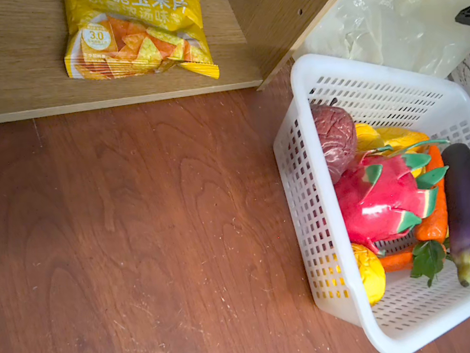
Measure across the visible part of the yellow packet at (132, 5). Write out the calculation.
Physical size ≈ 12.6 cm
Opposite edges: (65, 6), (199, 5)
Size in the image = sqrt((199 - 65)^2 + (6 - 5)^2) = 134 px
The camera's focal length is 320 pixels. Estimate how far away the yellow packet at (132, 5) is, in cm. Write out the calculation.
Distance from the camera = focal length * physical size / size in the image = 320 * 12.6 / 134 = 30.1 cm
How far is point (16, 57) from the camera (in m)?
0.254
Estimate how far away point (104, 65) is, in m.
0.273
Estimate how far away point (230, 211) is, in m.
0.337
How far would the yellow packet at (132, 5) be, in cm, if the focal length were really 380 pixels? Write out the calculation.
Distance from the camera = focal length * physical size / size in the image = 380 * 12.6 / 134 = 35.7 cm
